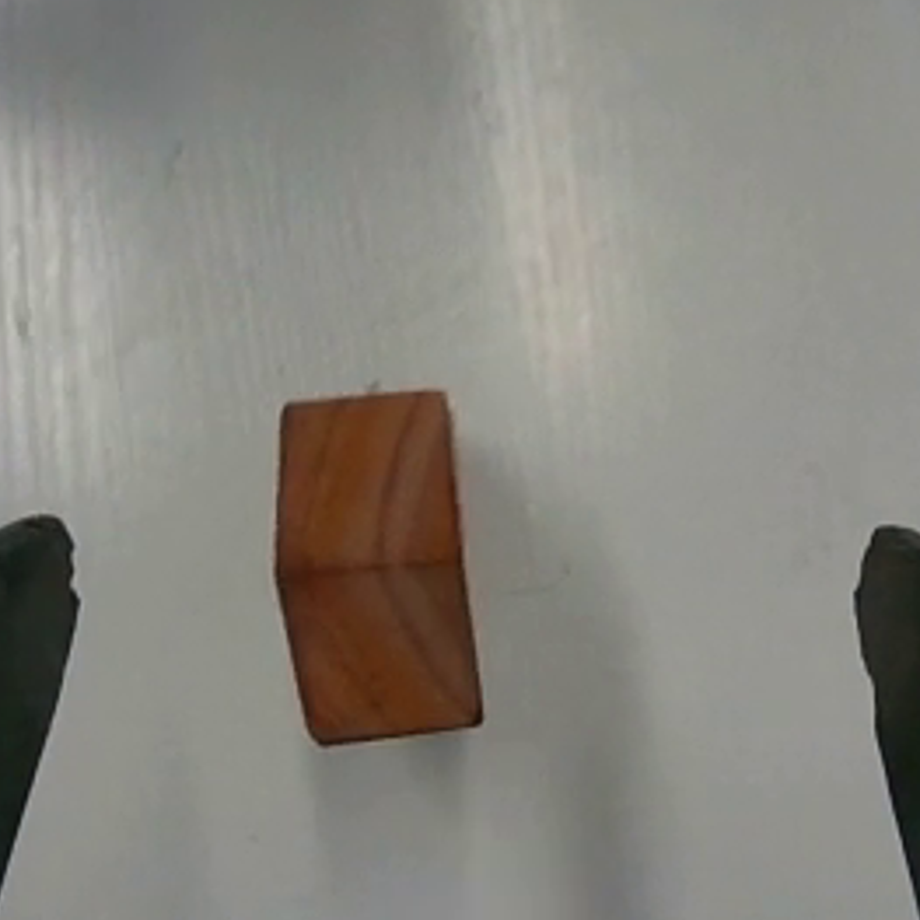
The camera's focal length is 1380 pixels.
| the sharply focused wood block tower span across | 3.1 cm |
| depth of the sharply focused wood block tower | 23.0 cm |
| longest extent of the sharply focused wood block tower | 6.0 cm |
